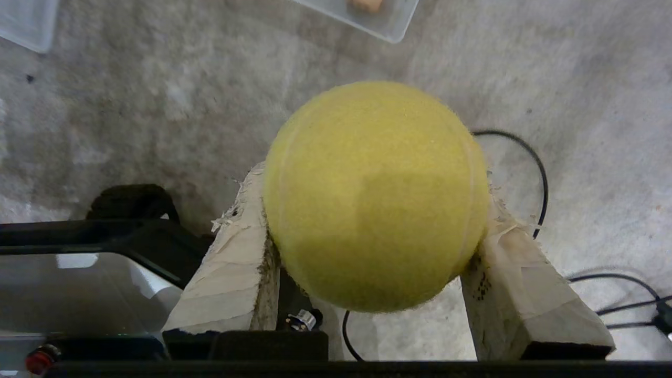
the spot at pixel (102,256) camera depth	30.6 cm
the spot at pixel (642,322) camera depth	60.6 cm
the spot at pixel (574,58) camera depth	46.4 cm
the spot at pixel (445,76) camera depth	47.7 cm
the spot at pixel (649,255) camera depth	56.6 cm
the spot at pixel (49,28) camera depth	47.4 cm
